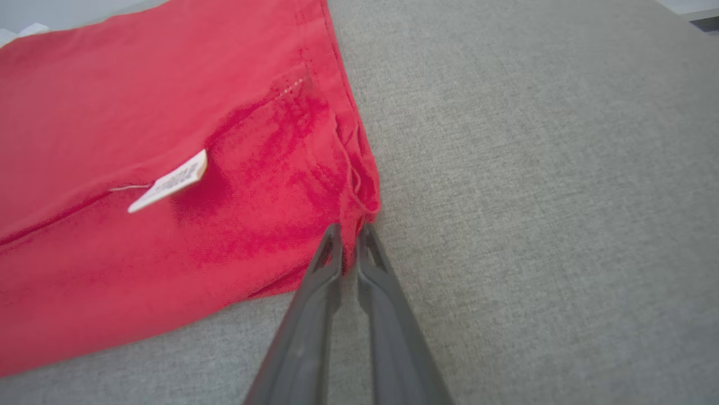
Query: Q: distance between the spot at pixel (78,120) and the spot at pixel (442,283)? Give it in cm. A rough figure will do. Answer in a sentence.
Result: The Euclidean distance from the spot at pixel (78,120) to the spot at pixel (442,283) measures 22 cm.
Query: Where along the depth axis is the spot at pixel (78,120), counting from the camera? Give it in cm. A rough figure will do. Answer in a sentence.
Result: The spot at pixel (78,120) lies at roughly 16 cm from the camera.
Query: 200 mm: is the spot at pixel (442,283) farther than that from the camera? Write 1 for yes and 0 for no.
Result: 0
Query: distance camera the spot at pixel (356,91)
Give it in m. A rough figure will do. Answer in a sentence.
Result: The camera sees the spot at pixel (356,91) at a depth of 0.14 m.
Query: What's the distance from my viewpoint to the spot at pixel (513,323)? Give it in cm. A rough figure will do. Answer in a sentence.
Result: The distance between the lens and the spot at pixel (513,323) is 9 cm.
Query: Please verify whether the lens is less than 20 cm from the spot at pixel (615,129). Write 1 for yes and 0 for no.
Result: 1
